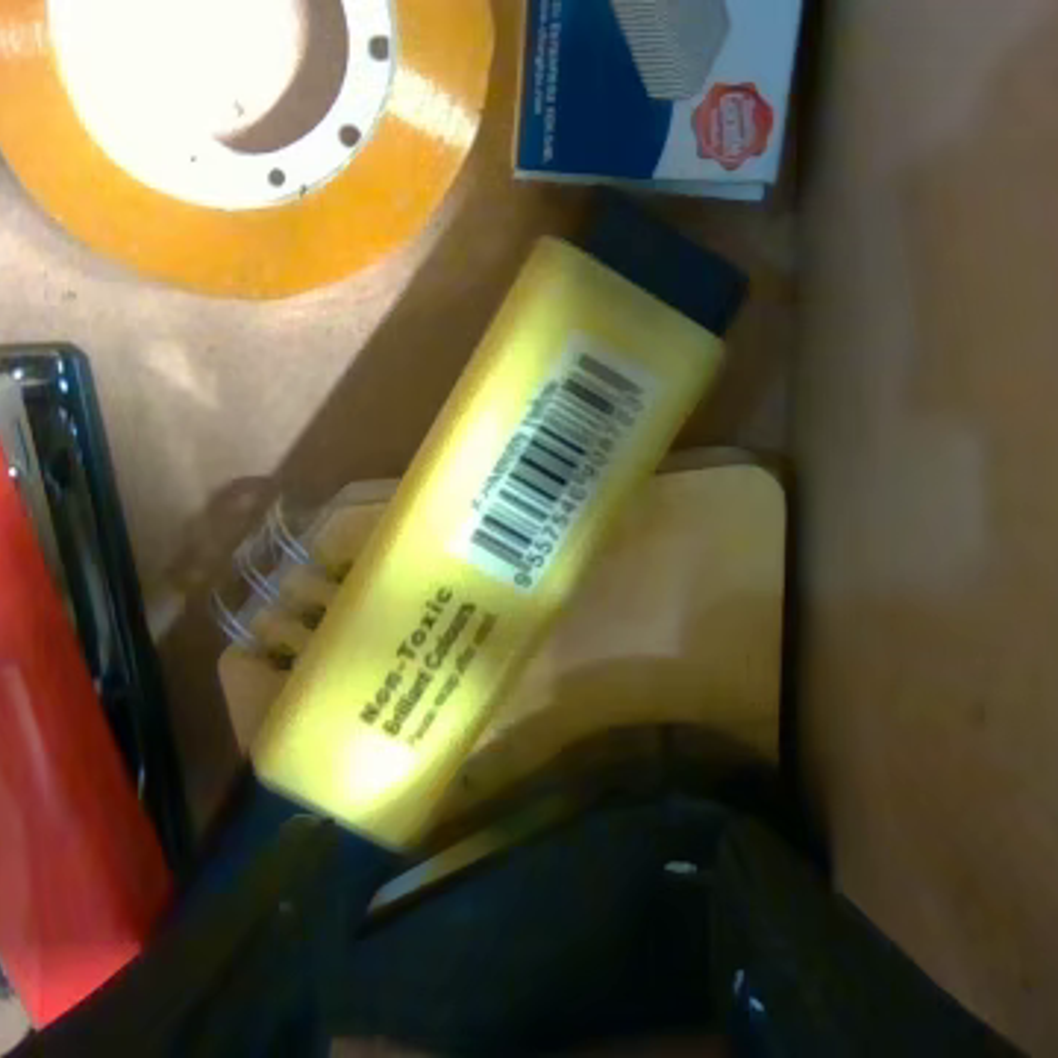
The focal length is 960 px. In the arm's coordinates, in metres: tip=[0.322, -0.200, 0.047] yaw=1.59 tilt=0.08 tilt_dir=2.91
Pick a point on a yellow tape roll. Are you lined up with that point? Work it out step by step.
Yellow tape roll: at (242, 224)
Where the gripper would land: (509, 705)
Offset right in the image: about -0.032 m
Offset up in the image: about 0.059 m
Image right, in the arm's axes = (cos(yaw), sin(yaw)) = (cos(1.59), sin(1.59)) = (-0.019, 1.000)
Image up, in the arm's axes = (-sin(yaw), cos(yaw)) = (-1.000, -0.019)
Move = offset right * image right + offset up * image up = -0.032 * (-0.019, 1.000) + 0.059 * (-1.000, -0.019) = (-0.058, -0.033) m
Goal = tip + move = (0.322, -0.200) + (-0.058, -0.033) = (0.264, -0.233) m
Length of the move = sqrt((-0.058)^2 + (-0.033)^2) = 0.067 m
Lined up (within 0.02 m)? 0.067 >= 0.02, so no
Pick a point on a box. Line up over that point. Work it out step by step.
Box: at (653, 74)
Where the gripper would land: (509, 705)
Offset right in the image: about 0.014 m
Offset up in the image: about 0.075 m
Image right, in the arm's axes = (cos(yaw), sin(yaw)) = (cos(1.59), sin(1.59)) = (-0.019, 1.000)
Image up, in the arm's axes = (-sin(yaw), cos(yaw)) = (-1.000, -0.019)
Move = offset right * image right + offset up * image up = 0.014 * (-0.019, 1.000) + 0.075 * (-1.000, -0.019) = (-0.075, 0.013) m
Goal = tip + move = (0.322, -0.200) + (-0.075, 0.013) = (0.247, -0.187) m
Length of the move = sqrt((-0.075)^2 + 0.013^2) = 0.076 m
Already lined up (within 0.02 m)? 0.076 >= 0.02, so no
